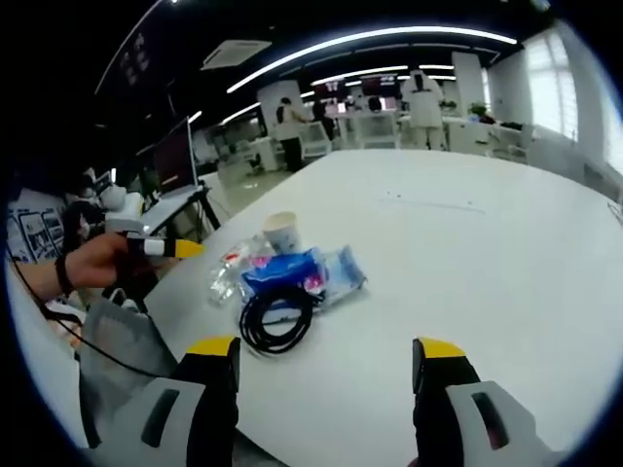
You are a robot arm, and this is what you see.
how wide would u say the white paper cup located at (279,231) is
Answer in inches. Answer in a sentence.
I'd say 2 inches.

